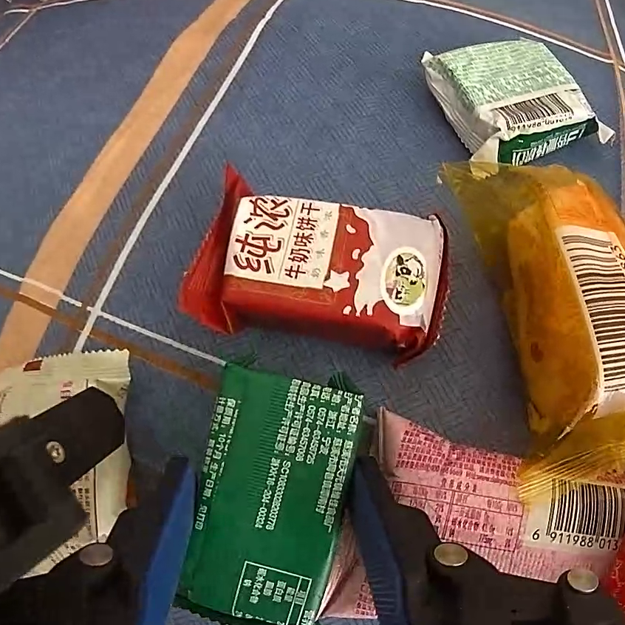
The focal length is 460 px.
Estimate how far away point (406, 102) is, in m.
0.169
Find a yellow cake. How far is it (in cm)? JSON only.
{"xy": [576, 302], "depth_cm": 9.3}
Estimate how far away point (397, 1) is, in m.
0.191
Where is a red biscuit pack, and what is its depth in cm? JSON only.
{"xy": [318, 273], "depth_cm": 12.9}
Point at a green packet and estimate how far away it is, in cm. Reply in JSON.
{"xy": [275, 495], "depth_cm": 10.6}
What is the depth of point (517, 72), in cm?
14.0
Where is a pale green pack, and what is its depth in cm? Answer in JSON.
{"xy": [502, 80], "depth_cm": 14.0}
